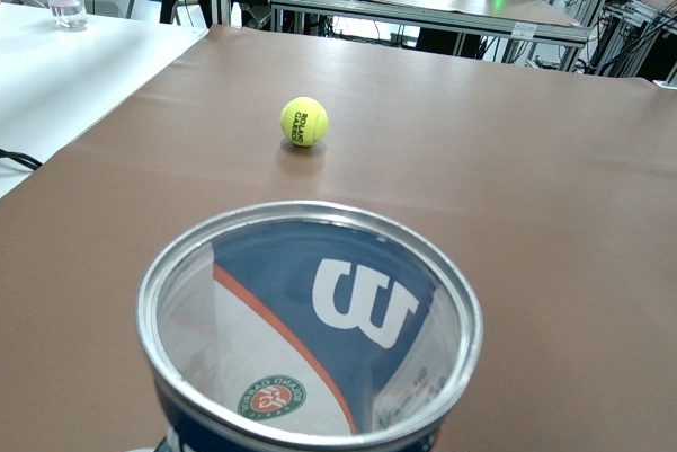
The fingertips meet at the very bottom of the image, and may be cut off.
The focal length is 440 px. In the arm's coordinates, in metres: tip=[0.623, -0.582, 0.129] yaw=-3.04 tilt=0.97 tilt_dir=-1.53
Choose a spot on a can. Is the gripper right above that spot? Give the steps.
Can: at (310, 333)
Spot straight below the gripper: (292, 440)
Error right in the image ≈ 0.004 m
Error up in the image ≈ 0.018 m
Image right, in the arm's axes = (cos(yaw), sin(yaw)) = (cos(-3.04), sin(-3.04)) = (-0.995, -0.101)
Image up, in the arm's axes = (-sin(yaw), cos(yaw)) = (0.101, -0.995)
Move = error right * image right + error up * image up = 0.004 * (-0.995, -0.101) + 0.018 * (0.101, -0.995) = (-0.002, -0.018) m
Target = tip + move = (0.623, -0.582) + (-0.002, -0.018) = (0.621, -0.600) m
Distance to move = sqrt((-0.002)^2 + (-0.018)^2) = 0.018 m
Lined up (within 0.02 m)? 0.018 < 0.02, so yes
